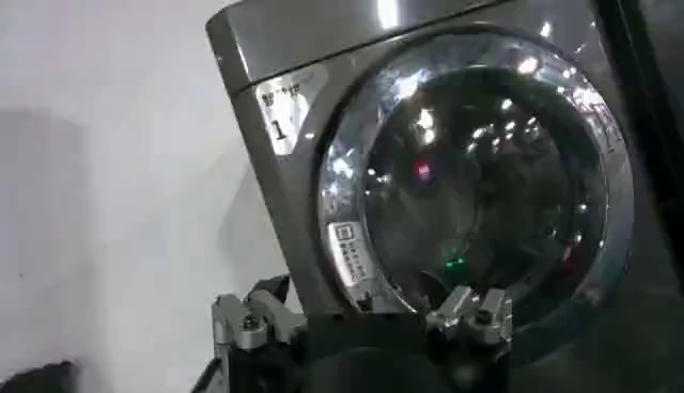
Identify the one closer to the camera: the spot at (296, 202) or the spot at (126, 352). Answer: the spot at (296, 202)
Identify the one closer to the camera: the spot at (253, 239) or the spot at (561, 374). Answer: the spot at (561, 374)
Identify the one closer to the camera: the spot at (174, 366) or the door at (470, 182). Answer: the door at (470, 182)
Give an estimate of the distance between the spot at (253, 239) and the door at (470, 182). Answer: 82.9 cm
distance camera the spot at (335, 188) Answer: 57.5 cm
